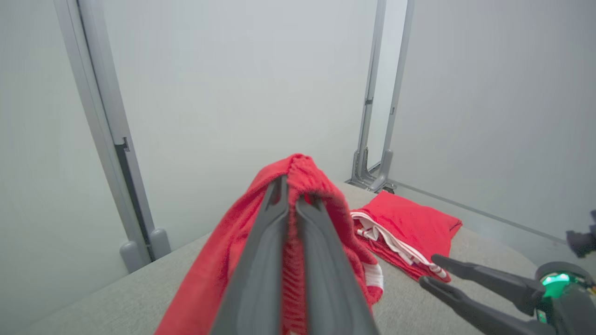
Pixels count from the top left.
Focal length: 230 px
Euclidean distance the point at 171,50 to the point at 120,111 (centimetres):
17.5
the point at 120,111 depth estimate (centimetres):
47.3
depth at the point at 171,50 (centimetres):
50.1
